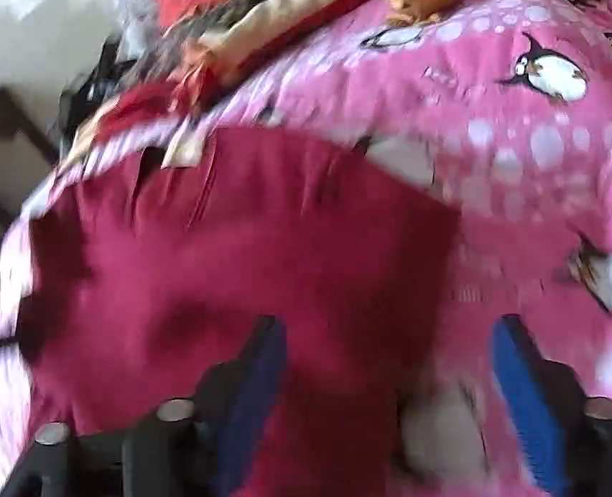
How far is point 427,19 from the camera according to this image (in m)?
0.283

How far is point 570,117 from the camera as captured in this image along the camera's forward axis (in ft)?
0.631

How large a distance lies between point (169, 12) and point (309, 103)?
2.145 ft

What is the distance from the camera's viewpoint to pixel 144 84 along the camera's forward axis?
49.3cm

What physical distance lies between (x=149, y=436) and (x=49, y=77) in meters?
1.847

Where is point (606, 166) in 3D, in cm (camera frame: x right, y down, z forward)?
(15.6, -4.1, 19.0)

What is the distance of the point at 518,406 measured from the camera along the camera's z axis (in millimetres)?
86

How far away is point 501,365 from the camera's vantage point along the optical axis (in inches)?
3.98

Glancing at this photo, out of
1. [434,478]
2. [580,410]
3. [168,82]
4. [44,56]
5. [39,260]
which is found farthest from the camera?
[44,56]

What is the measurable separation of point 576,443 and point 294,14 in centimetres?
38.6

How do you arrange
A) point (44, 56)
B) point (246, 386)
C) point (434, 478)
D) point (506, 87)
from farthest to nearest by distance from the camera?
point (44, 56) → point (506, 87) → point (434, 478) → point (246, 386)

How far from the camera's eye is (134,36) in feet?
3.004

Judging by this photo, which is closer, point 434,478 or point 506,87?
point 434,478

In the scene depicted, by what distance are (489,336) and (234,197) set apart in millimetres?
166

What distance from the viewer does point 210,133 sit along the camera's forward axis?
1.036ft

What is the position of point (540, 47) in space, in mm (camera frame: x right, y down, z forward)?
(134, -117, 212)

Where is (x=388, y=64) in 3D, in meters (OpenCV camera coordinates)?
(0.051, -0.120, 0.269)

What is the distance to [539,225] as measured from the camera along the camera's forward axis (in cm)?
20.0

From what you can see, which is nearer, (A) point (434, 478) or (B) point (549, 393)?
(B) point (549, 393)

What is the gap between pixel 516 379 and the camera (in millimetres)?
90

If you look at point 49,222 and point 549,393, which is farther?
point 49,222

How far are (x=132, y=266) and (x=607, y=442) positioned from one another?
29.6 centimetres

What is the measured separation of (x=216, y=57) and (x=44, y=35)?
1.456 metres
